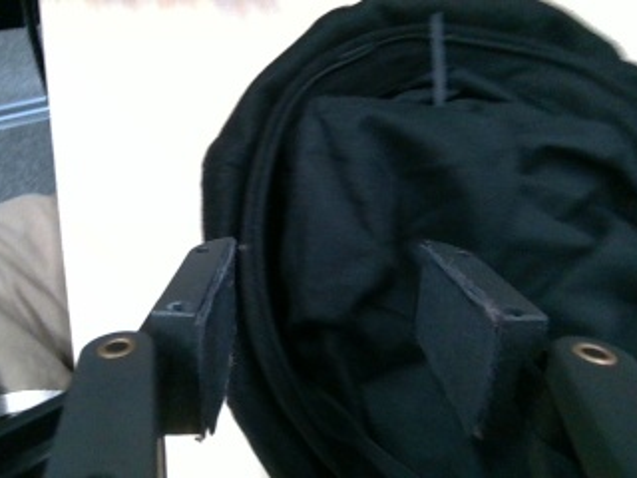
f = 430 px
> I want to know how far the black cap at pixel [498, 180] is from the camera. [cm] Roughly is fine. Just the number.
17
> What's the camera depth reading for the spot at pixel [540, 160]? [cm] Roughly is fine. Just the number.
19
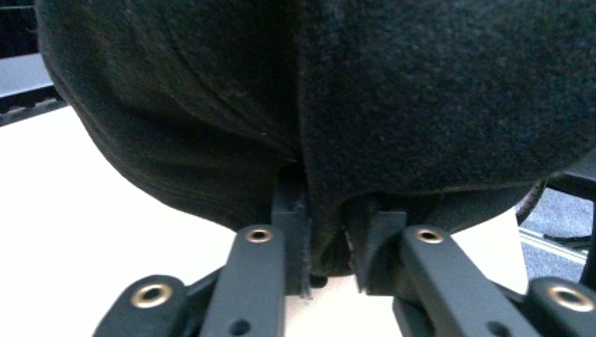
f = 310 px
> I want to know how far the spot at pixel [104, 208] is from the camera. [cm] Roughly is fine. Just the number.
29
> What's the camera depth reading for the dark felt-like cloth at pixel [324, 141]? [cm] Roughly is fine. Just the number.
7
